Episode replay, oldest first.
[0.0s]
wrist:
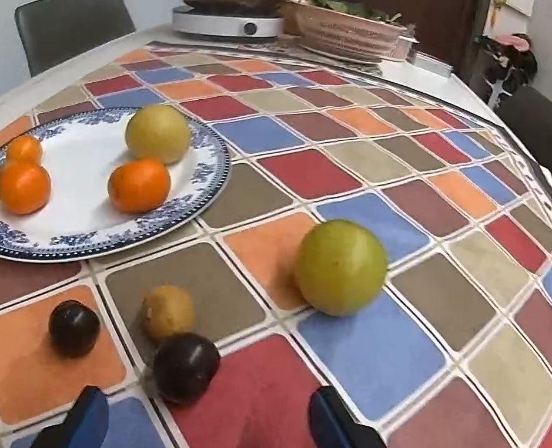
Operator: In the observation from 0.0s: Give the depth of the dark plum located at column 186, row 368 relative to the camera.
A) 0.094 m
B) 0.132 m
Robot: B
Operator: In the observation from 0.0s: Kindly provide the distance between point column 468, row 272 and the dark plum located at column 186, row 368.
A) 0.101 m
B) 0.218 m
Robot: B
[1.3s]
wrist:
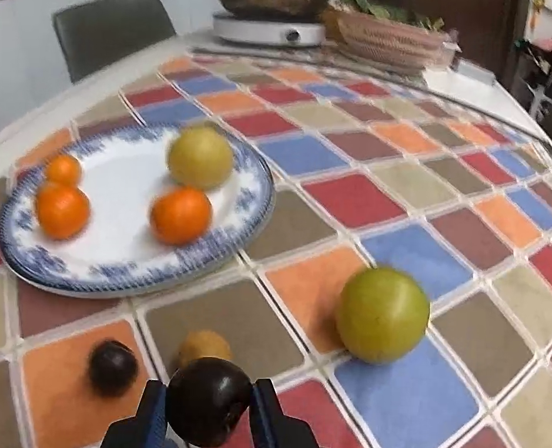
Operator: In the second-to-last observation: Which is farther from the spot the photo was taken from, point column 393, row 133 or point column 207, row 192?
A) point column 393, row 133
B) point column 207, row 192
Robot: A
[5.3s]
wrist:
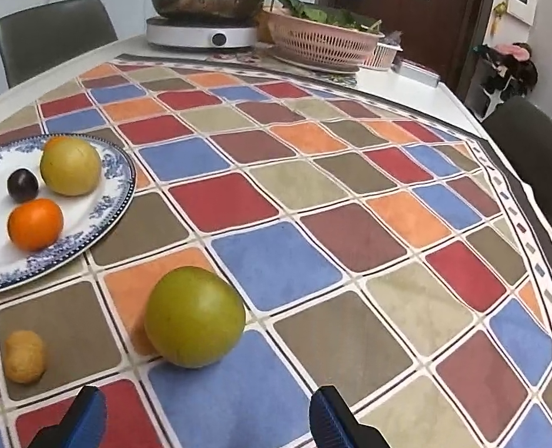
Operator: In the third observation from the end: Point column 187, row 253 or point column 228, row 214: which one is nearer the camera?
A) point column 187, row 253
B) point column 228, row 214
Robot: A
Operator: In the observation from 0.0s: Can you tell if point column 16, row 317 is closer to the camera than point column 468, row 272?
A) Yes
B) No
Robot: A
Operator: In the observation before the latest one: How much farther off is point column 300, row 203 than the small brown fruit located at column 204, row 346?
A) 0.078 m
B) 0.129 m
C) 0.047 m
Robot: B
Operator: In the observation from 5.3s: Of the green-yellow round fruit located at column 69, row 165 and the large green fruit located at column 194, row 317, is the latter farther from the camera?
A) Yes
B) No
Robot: B
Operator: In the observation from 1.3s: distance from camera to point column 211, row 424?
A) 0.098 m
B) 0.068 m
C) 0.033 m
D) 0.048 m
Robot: A
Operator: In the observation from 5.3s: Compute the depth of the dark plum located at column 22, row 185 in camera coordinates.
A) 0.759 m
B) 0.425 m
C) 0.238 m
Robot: C
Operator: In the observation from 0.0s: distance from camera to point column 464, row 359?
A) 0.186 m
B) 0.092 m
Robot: A
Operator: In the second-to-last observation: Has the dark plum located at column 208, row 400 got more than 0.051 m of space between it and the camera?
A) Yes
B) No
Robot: A
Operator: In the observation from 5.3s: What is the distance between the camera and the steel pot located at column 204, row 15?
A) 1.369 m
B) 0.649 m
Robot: B
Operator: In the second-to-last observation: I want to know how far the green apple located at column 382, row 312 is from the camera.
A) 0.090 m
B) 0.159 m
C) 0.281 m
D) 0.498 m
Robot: B
